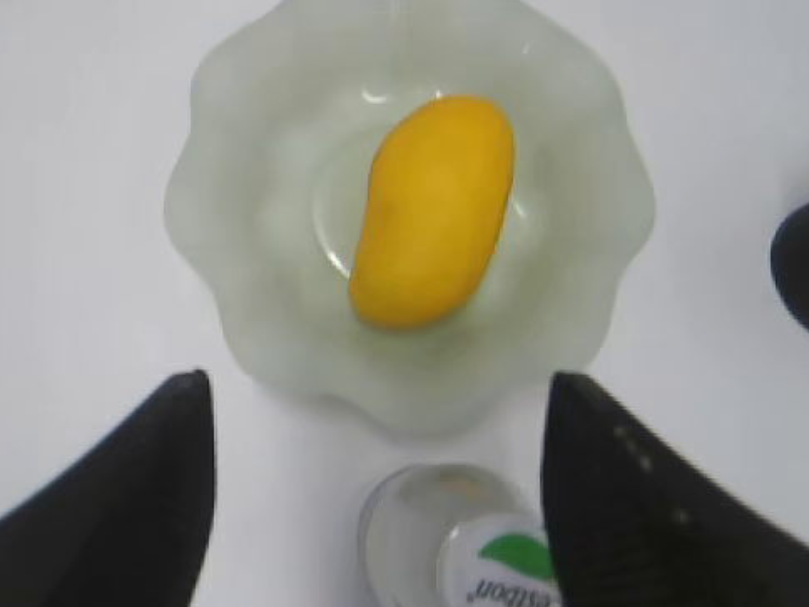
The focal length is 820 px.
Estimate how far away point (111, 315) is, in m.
0.386
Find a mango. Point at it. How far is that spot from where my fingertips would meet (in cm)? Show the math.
Where the fingertips would meet: pixel (377, 455), depth ≈ 12.0 cm
Mango: pixel (438, 186), depth ≈ 35.4 cm
Ahead = object depth - fingertip depth = 35.4 - 12.0 = 23.4 cm
Right of the fingertips ≈ 3.2 cm
Down from the fingertips ≈ -4.6 cm
Distance = √(ahead² + right² + down²) = √(23.4² + 3.2² + (-4.6)²) = 24.1 cm
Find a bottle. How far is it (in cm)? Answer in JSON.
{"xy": [453, 549], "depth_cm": 20.8}
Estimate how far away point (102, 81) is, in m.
0.421
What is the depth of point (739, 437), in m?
0.383
